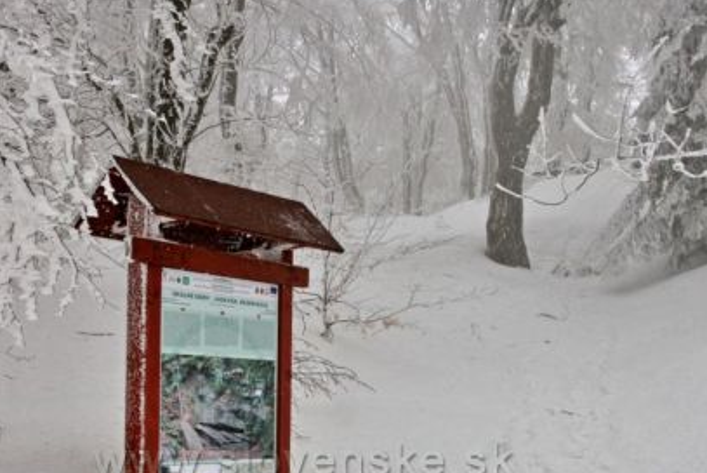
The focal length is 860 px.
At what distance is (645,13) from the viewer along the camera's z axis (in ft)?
53.1

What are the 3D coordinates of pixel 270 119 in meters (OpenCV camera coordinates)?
(-0.87, -1.21, 8.90)

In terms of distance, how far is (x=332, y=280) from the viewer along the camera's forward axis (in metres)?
10.5

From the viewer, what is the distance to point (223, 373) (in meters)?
5.23

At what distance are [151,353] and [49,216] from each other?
1.01 metres

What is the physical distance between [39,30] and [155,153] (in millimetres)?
1895

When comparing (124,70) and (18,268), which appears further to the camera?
(124,70)

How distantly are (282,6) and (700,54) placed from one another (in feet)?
17.9

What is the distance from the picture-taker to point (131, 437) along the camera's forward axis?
472cm

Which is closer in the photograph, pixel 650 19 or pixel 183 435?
pixel 183 435

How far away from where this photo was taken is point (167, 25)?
224 inches

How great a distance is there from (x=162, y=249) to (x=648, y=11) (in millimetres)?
13492

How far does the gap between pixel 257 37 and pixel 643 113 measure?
18.8 ft

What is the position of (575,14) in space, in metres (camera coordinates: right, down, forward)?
(4.27, -4.25, 17.07)

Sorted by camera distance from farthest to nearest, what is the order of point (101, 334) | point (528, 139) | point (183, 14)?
point (528, 139) → point (101, 334) → point (183, 14)

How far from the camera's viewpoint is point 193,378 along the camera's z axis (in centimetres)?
504

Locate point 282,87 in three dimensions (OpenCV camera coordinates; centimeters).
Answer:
(-135, -279, 1628)

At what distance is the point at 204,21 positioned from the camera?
10.3 meters

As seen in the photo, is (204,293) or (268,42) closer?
(204,293)

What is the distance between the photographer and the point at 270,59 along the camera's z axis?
12.2 m

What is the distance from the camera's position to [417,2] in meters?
16.3

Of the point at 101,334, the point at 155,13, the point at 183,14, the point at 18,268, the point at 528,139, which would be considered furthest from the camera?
the point at 528,139

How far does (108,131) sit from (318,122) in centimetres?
668
